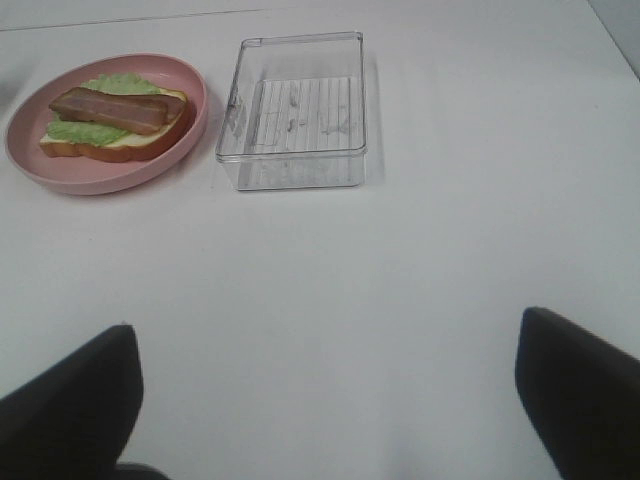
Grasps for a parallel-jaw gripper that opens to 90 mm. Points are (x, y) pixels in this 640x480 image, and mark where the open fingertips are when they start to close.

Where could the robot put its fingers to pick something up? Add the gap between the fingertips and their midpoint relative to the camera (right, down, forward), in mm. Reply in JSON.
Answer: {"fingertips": [[219, 110], [260, 118]], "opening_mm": 48, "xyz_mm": [-83, -111, 516]}

